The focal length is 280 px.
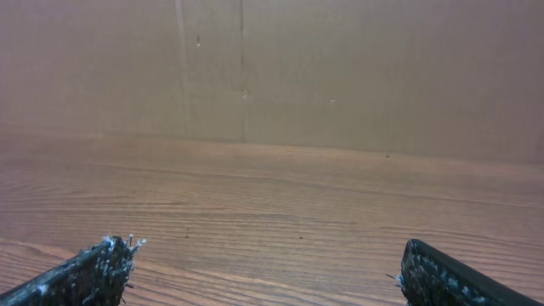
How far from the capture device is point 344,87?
571mm

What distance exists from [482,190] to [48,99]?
1.00 m

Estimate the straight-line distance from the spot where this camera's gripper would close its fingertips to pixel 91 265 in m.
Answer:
0.05

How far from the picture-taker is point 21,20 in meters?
0.65

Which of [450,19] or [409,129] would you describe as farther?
[409,129]

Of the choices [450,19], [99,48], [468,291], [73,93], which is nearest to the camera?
[468,291]

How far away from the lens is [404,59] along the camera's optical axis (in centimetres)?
53.2

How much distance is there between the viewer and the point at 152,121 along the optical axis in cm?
68.6

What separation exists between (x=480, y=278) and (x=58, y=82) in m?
0.89

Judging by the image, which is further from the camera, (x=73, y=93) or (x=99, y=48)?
(x=73, y=93)

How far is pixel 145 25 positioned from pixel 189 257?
1.683ft

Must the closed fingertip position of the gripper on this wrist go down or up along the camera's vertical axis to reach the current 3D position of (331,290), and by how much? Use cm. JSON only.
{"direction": "down", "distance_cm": 11.4}

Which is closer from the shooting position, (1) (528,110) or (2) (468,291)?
(2) (468,291)

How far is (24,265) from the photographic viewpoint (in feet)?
1.07

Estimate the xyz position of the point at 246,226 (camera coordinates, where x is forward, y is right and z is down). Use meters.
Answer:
(0.389, -0.033, 0.106)

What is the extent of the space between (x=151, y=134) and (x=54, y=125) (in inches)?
11.56

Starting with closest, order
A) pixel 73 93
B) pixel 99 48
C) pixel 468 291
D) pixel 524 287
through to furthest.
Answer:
1. pixel 468 291
2. pixel 524 287
3. pixel 99 48
4. pixel 73 93

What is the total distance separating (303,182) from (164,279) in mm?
272

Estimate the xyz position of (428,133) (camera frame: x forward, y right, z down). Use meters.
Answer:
(0.574, 0.333, -0.039)

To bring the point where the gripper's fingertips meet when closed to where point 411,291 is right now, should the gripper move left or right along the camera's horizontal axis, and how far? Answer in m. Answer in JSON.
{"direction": "right", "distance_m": 0.047}

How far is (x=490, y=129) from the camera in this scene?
0.55 metres

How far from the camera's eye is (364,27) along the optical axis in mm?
524

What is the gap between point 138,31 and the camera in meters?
0.61

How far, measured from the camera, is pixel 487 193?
461mm

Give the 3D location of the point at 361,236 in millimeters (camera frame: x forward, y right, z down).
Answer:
(368, 123, 114)

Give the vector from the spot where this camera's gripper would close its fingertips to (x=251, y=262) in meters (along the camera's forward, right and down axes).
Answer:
(0.235, -0.022, 0.098)

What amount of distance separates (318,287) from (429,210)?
23.4cm
